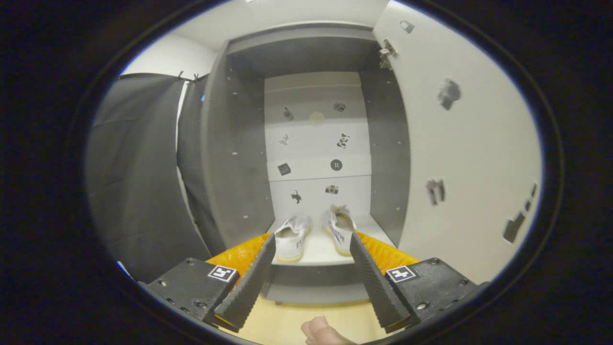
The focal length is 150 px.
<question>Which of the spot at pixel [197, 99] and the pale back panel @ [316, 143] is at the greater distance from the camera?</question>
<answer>spot at pixel [197, 99]</answer>
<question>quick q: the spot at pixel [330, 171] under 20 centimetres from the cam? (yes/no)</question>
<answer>no</answer>
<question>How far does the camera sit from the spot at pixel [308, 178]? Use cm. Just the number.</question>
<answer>51</answer>
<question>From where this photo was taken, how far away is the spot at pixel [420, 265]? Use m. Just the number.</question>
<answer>0.06</answer>
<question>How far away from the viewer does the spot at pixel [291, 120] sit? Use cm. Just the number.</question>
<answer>49</answer>
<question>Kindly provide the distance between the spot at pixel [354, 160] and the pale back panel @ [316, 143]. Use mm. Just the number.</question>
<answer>138</answer>
